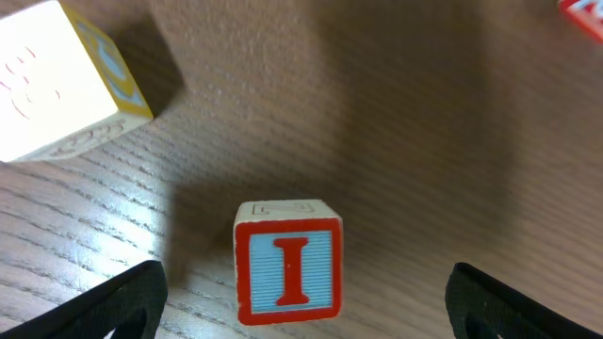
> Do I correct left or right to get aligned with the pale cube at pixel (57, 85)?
left
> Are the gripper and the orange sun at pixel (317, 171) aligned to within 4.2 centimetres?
no orange sun in this image
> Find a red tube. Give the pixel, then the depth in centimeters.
not in the image
